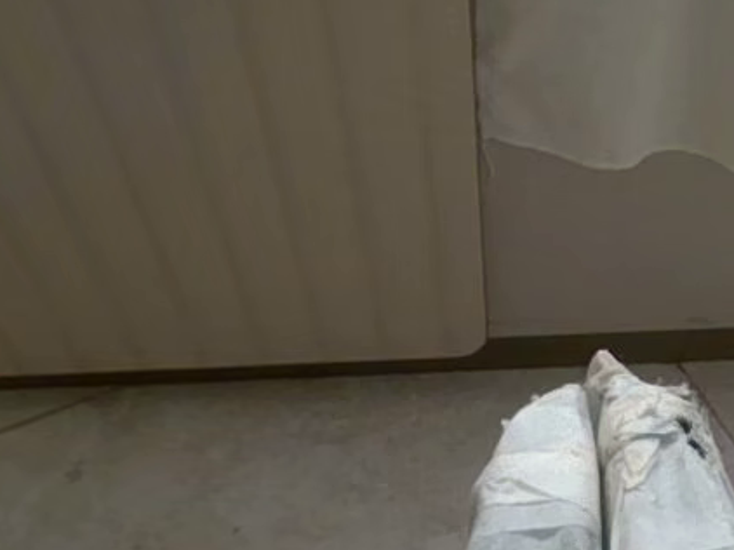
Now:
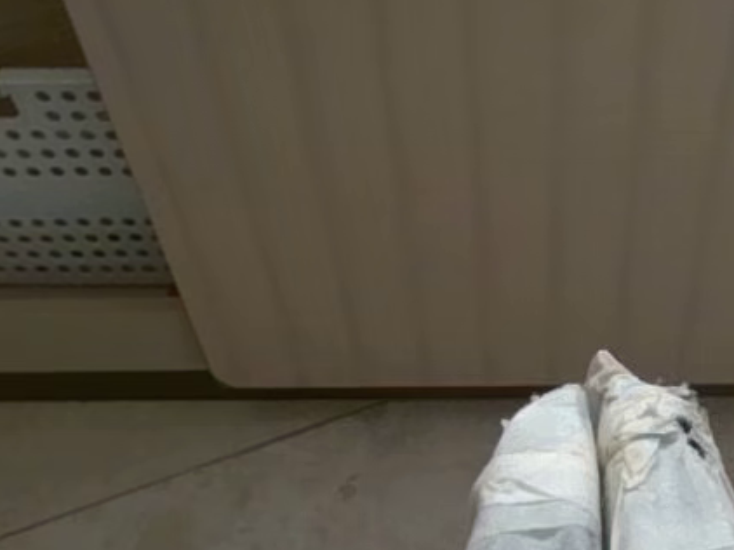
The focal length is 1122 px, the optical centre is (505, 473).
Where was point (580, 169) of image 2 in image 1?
[217, 148]
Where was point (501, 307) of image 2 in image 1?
[189, 288]
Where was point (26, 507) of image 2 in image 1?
out of view
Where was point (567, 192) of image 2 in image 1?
[214, 171]
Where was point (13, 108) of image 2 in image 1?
out of view
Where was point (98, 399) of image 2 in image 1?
out of view
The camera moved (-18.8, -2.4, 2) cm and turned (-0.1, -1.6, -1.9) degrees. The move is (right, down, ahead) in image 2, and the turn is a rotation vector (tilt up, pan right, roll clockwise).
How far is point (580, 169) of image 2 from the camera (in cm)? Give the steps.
Same point in image 1: (217, 148)
Lens distortion: small
With the camera's turn undone = (217, 148) rotated by (0.1, 1.6, 1.9) degrees = (261, 139)
Shift in x = 261 - 580 = -319 px
Pixels from centre = 261 - 505 = -244 px
Depth = (focal length * move right - pixels from centre * move ahead) / shift = (1122 * (-18.8) - (-244) * 2) / (-319) = (-21093.6 - (-488)) / (-319) = -20605.6 / (-319) = 64.6 cm
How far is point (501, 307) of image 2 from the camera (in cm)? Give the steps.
Same point in image 1: (189, 288)
Lens distortion: small
With the camera's turn undone = (189, 288) rotated by (0.1, 1.6, 1.9) degrees = (229, 278)
Shift in x = 229 - 501 = -272 px
Pixels from centre = 229 - 505 = -276 px
Depth = (focal length * move right - pixels from centre * move ahead) / shift = (1122 * (-18.8) - (-276) * 2) / (-272) = (-21093.6 - (-552)) / (-272) = -20541.6 / (-272) = 75.5 cm
